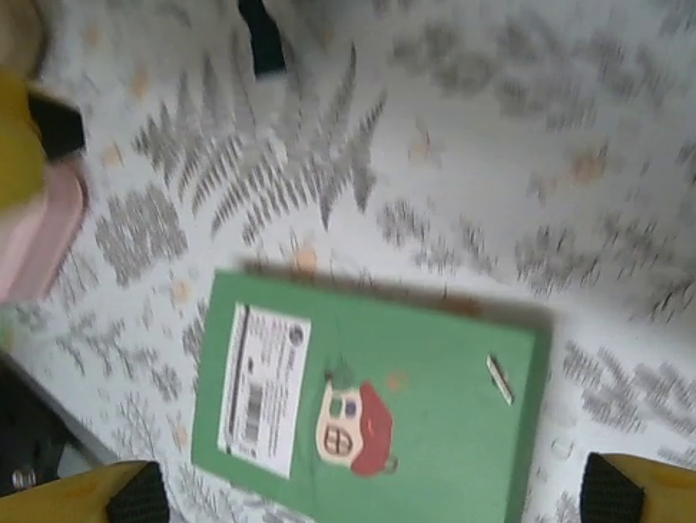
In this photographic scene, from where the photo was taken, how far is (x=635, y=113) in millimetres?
179

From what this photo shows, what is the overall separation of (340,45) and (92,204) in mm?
181

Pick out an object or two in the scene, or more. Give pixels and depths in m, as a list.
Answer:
- green booklet (371, 421): 0.203 m

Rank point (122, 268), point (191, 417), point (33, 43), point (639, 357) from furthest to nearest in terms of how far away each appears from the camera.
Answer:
1. point (33, 43)
2. point (122, 268)
3. point (191, 417)
4. point (639, 357)

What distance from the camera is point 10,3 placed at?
0.35 metres

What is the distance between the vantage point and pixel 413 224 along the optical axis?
21.9cm

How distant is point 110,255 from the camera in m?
0.32

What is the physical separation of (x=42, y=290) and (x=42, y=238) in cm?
4.1

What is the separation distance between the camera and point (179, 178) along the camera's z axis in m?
0.29

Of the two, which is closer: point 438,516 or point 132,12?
point 438,516

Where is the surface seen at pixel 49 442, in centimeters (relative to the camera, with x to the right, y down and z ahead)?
(-17.5, 10.6, 32.9)

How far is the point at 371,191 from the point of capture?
230 millimetres

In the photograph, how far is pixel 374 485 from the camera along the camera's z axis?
202 millimetres

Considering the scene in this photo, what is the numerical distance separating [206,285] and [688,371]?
0.679 ft

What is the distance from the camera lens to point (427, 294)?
8.43 inches

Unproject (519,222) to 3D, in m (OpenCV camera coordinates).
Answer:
(0.061, -0.014, 0.197)

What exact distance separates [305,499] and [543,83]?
18.0 centimetres

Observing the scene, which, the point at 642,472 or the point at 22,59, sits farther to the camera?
the point at 22,59
